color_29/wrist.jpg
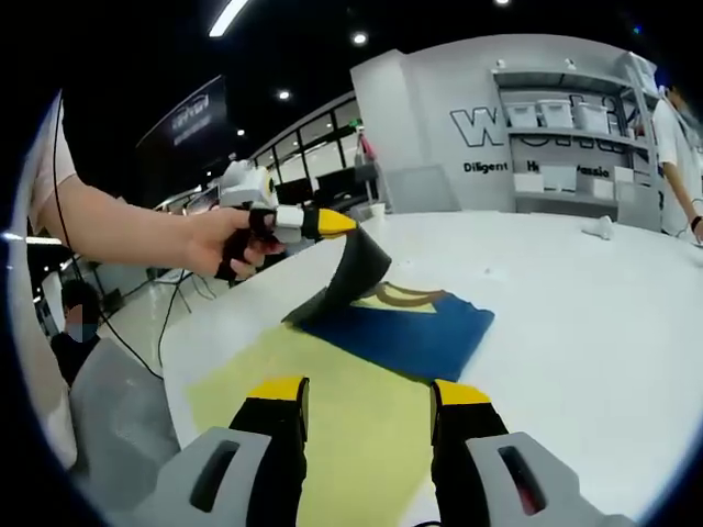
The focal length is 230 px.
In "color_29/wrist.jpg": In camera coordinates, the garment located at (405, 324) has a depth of 0.35 meters.
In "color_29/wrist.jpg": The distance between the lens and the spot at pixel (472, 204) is 2.36 meters.
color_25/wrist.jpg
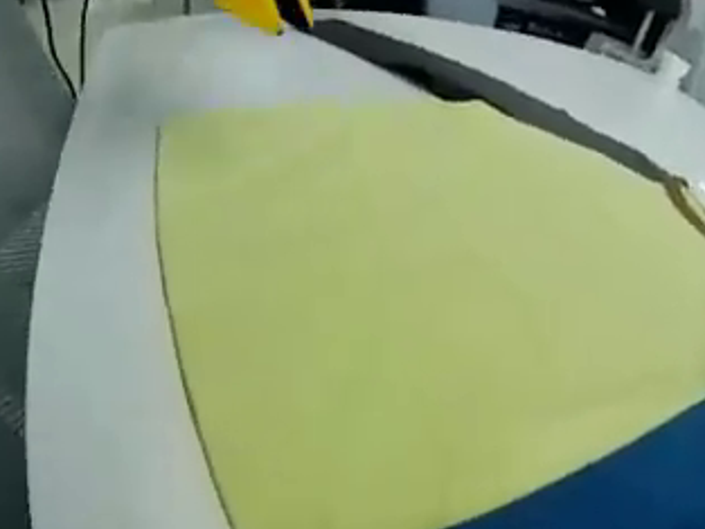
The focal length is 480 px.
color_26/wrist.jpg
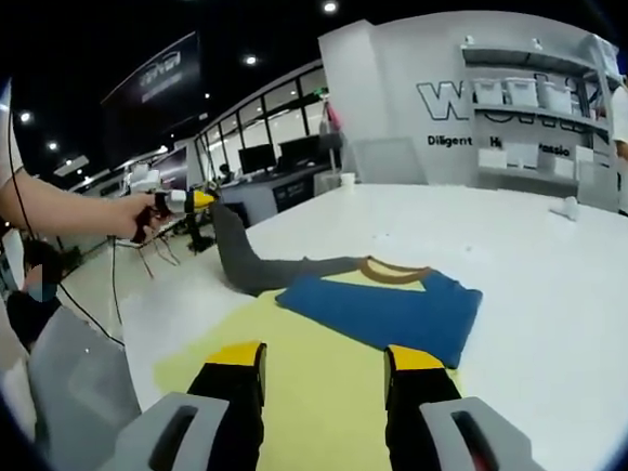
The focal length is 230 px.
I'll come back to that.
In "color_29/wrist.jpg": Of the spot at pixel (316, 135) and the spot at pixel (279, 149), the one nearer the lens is the spot at pixel (316, 135).
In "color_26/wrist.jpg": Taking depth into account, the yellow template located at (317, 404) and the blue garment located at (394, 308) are 0.18 meters apart.
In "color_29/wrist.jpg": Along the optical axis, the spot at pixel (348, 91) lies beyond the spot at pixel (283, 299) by 2.25 meters.
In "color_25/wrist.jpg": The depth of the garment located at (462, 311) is 0.20 meters.
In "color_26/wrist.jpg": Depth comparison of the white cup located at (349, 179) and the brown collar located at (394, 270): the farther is the white cup.
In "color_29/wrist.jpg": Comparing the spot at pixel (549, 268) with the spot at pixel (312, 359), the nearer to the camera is the spot at pixel (312, 359).
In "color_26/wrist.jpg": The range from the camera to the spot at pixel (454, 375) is 0.18 meters.
